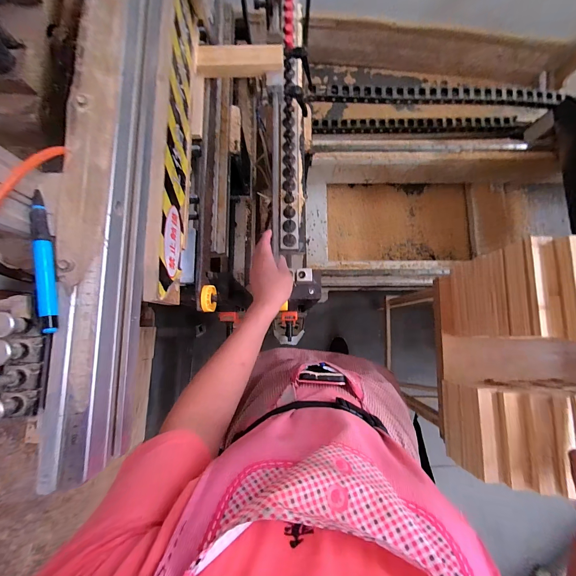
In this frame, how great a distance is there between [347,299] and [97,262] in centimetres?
122.9

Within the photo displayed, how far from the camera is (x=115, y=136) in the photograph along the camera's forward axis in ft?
0.919

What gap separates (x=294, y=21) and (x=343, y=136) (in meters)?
0.740

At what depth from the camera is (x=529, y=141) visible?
125.0 centimetres

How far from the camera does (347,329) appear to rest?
140.7 cm

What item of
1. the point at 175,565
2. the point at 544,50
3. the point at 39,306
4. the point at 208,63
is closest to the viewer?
the point at 175,565

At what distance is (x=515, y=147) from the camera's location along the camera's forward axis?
47.47 inches

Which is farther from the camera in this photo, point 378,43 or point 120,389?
point 378,43

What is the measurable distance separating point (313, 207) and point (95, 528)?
1.365m

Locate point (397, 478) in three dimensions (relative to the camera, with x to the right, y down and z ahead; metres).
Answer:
(0.105, 0.183, 0.272)

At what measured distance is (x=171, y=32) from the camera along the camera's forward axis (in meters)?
0.422

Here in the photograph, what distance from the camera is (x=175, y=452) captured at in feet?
0.994

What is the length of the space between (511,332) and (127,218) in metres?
0.684

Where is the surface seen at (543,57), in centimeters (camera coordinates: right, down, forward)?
(121.3, -109.4, 134.8)

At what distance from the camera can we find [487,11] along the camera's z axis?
1445 millimetres

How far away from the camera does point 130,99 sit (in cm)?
30.8

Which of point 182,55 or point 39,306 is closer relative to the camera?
point 39,306

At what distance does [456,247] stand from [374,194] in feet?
1.593

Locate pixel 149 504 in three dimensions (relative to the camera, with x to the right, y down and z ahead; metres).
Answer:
(-0.111, 0.175, 0.229)

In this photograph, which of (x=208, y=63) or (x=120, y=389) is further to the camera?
(x=208, y=63)

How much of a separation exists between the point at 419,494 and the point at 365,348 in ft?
3.822

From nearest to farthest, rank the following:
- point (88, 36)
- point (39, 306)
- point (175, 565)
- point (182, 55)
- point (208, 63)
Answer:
1. point (175, 565)
2. point (39, 306)
3. point (88, 36)
4. point (182, 55)
5. point (208, 63)

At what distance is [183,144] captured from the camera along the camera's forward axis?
456 millimetres
